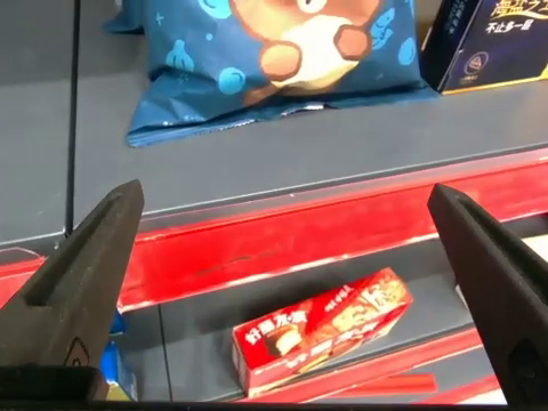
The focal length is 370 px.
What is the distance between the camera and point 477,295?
99mm

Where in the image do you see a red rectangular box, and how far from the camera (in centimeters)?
(321, 325), 47.8 centimeters

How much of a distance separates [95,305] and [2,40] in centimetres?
30.1

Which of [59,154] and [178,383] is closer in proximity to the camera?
[59,154]

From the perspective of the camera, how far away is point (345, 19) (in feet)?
0.664

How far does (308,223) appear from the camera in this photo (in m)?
0.204

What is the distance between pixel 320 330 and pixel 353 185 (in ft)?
1.042

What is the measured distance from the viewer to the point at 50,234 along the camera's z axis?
17.2 centimetres

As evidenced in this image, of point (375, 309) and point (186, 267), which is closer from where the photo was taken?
point (186, 267)

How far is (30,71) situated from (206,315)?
1.429ft

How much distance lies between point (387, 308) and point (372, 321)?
1.03 inches

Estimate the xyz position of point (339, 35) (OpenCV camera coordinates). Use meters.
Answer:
(0.036, -0.093, 0.206)

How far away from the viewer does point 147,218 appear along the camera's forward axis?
0.588 feet

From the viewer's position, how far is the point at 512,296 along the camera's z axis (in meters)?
0.084

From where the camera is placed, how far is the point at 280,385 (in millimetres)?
519

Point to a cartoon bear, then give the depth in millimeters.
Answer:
(264, 57), 201 millimeters

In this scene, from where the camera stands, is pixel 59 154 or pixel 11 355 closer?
pixel 11 355

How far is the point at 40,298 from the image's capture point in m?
0.075

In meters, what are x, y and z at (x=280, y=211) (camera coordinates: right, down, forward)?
(0.003, 0.003, 0.196)
